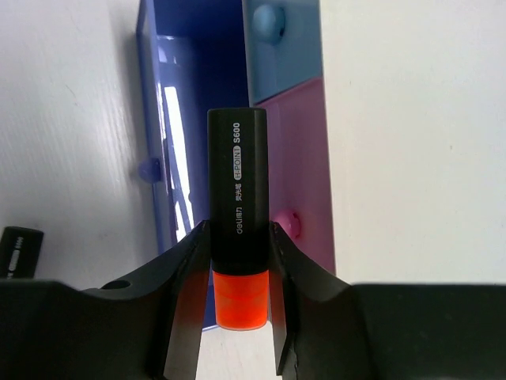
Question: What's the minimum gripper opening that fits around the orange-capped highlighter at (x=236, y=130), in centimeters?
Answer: Approximately 2.5 cm.

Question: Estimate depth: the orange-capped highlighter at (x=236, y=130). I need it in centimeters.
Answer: Approximately 12.9 cm.

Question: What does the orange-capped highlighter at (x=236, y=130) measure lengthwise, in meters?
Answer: Approximately 0.094 m.

